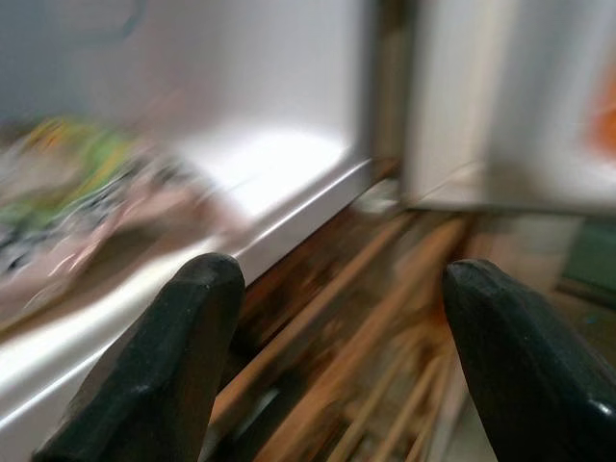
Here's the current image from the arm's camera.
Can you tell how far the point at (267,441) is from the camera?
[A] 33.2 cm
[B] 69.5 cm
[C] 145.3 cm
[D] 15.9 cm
D

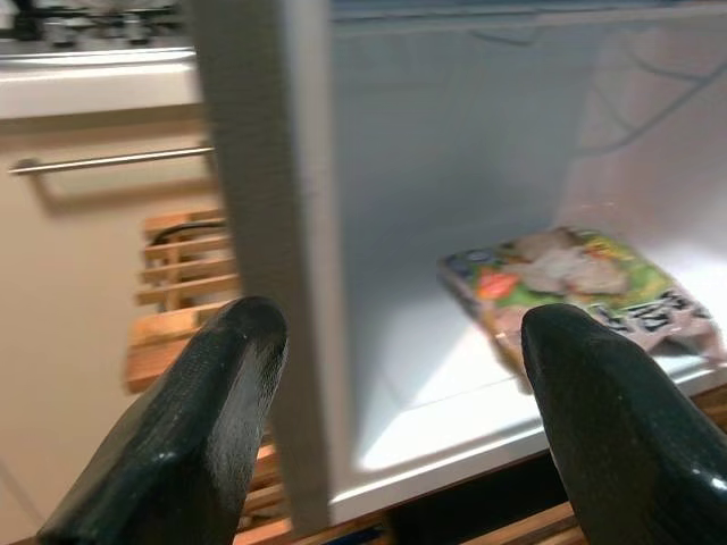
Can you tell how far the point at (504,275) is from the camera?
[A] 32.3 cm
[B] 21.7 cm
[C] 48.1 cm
A

